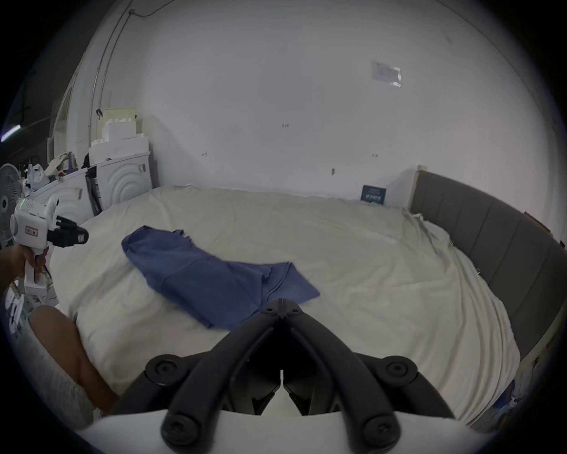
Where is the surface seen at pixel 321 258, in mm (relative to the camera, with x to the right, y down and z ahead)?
(107, 88, 456)

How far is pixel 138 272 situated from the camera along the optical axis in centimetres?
34.1

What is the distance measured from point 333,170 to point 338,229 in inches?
23.17

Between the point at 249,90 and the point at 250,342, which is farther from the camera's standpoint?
the point at 249,90

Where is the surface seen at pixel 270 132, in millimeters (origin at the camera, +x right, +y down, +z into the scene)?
(-89, -630, 1003)

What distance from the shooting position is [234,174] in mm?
1172

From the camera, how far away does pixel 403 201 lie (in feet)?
3.312

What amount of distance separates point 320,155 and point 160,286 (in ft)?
3.503

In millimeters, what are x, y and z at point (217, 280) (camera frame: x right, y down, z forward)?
(-138, 111, 323)

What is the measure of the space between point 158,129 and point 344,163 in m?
1.646

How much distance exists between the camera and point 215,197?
3.016 ft

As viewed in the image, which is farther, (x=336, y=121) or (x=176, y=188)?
(x=176, y=188)

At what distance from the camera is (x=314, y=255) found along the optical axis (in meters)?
0.469

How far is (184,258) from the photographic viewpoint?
364 millimetres

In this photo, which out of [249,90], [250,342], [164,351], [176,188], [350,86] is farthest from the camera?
[176,188]

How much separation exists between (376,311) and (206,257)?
1.359 ft

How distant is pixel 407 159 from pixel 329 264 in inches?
40.41

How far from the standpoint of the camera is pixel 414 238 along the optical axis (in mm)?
542

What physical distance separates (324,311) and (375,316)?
4.39 inches

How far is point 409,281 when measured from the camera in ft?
1.172

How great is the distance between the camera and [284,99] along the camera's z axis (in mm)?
891

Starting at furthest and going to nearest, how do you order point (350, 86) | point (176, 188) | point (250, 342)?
point (176, 188) → point (350, 86) → point (250, 342)

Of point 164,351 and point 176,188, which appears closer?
point 164,351
